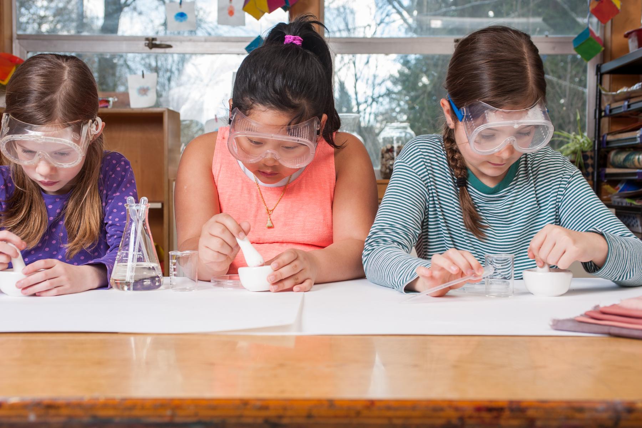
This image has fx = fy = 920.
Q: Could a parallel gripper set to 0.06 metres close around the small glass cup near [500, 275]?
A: Yes.
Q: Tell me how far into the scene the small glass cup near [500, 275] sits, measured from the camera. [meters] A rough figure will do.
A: 1.3 metres.
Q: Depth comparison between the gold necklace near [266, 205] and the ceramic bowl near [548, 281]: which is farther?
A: The gold necklace.
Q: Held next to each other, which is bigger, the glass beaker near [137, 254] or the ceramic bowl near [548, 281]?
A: The glass beaker.
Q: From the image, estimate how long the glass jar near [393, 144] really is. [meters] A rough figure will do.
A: 0.2 metres.
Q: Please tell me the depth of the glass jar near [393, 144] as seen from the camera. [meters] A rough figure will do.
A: 3.1 metres.
